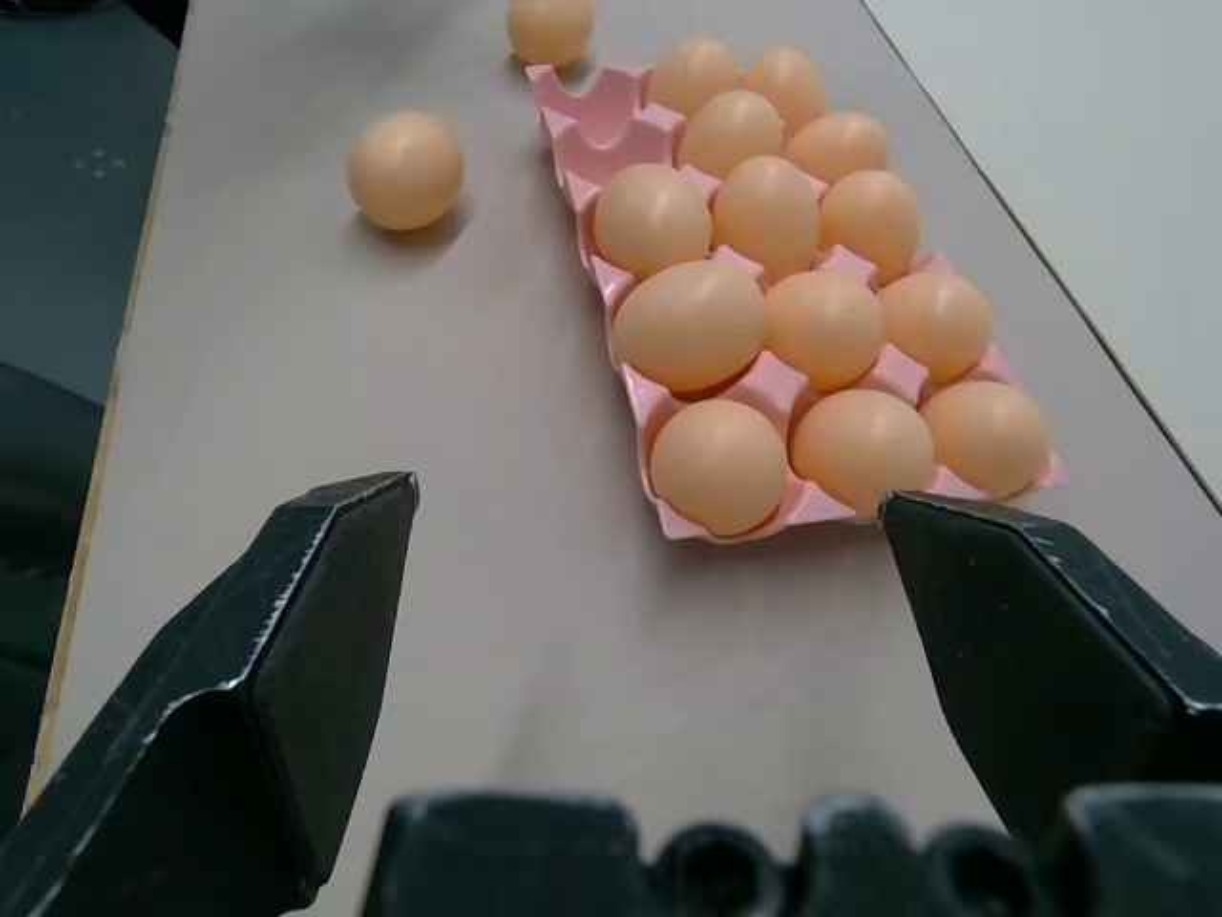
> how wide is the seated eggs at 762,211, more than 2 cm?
yes
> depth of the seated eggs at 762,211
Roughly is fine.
10 in
